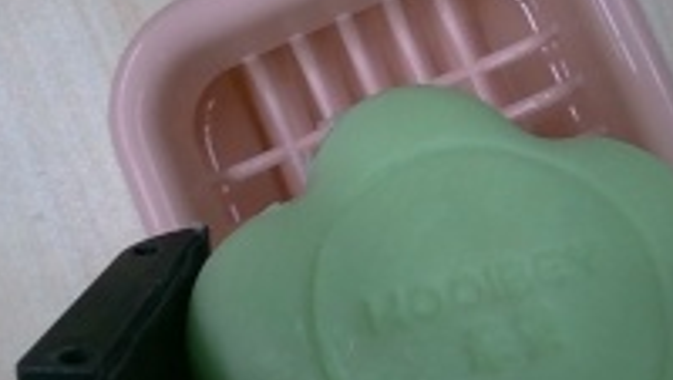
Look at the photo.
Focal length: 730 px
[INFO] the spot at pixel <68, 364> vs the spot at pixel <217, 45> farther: spot at pixel <217, 45>
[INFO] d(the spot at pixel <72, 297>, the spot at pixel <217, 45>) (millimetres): 65
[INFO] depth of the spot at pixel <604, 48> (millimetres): 113
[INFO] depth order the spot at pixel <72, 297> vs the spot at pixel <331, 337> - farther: spot at pixel <72, 297>
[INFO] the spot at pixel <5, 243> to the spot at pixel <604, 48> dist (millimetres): 121
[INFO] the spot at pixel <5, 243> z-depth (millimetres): 152
